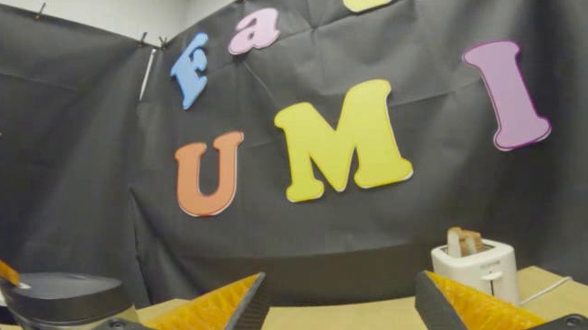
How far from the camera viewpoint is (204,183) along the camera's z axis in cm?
102.6

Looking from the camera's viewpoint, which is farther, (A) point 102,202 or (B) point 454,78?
(A) point 102,202

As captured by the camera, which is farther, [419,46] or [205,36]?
[205,36]

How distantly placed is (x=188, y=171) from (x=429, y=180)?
0.828m

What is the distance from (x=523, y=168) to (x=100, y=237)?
150.7 cm

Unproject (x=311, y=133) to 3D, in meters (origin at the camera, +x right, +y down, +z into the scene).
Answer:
(0.050, -0.102, 0.844)

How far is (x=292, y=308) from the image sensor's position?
771 millimetres

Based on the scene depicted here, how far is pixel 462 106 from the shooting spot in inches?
24.78

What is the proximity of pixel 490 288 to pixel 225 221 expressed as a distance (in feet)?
2.594

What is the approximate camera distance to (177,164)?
113.9 cm

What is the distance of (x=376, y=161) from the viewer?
0.729 m

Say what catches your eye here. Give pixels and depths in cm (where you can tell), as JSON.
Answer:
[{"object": "cooker", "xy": [66, 301]}, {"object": "toaster", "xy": [477, 266], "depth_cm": 38.3}]

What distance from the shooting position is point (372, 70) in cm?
78.0

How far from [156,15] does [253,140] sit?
7.112ft

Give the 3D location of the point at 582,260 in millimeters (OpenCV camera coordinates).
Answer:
(689, 269, 434)

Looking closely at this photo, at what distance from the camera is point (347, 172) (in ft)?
2.519

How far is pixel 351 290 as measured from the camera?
72.3 centimetres

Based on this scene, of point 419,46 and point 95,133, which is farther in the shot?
point 95,133
